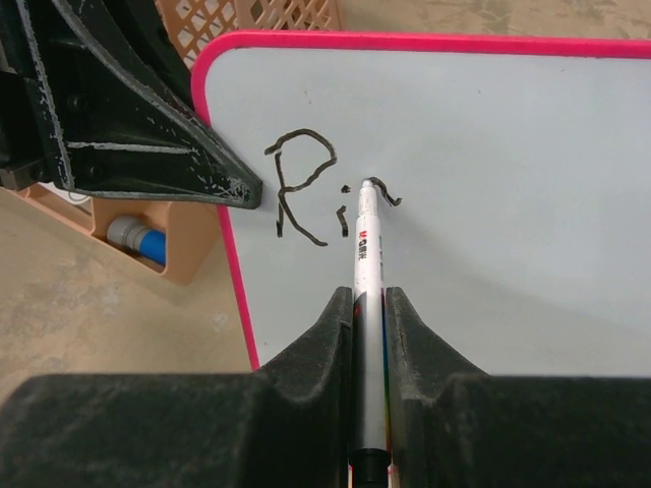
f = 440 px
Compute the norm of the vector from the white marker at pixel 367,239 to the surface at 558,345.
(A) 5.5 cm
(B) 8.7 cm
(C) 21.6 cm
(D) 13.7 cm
D
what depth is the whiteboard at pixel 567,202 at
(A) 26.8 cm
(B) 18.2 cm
B
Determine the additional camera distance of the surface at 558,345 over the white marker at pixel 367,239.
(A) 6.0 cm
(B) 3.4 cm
A
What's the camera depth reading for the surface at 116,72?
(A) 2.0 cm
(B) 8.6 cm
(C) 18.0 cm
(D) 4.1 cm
C
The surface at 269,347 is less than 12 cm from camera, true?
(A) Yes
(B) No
B
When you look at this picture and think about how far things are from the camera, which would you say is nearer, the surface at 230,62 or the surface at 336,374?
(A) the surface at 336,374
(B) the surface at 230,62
A
